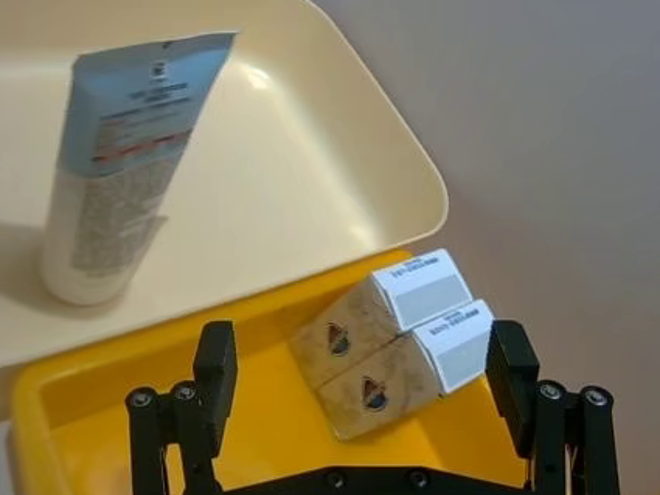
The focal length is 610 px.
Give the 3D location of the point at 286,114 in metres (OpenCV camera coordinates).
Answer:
(-0.037, -0.113, 0.510)

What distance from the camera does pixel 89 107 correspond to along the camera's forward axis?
0.228 m

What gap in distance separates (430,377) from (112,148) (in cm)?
18.1

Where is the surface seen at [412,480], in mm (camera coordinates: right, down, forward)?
(16, 46, 122)

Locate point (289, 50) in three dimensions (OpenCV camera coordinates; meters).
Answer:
(-0.034, -0.165, 0.503)

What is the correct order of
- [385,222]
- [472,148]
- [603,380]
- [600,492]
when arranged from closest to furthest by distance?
[600,492] → [603,380] → [472,148] → [385,222]

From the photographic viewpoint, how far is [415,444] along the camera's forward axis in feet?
1.290

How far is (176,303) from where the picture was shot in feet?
1.212

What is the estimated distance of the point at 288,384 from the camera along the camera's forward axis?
0.372 m

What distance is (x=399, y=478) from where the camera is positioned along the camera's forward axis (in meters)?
0.122

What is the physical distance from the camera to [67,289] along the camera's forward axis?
12.81 inches

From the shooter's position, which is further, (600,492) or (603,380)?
(603,380)

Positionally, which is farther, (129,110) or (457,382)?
(457,382)

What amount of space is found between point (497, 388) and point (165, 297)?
0.823 feet

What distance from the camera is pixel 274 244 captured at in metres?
0.432

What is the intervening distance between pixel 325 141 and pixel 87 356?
0.964 feet

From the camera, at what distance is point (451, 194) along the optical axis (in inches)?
17.03

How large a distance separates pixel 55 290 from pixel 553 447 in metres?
0.278

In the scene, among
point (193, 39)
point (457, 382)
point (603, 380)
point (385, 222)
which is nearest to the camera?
point (193, 39)

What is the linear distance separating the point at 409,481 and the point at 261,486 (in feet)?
0.095

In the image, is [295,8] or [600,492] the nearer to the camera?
[600,492]

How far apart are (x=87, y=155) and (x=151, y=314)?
13.4 cm

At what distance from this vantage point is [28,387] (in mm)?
239
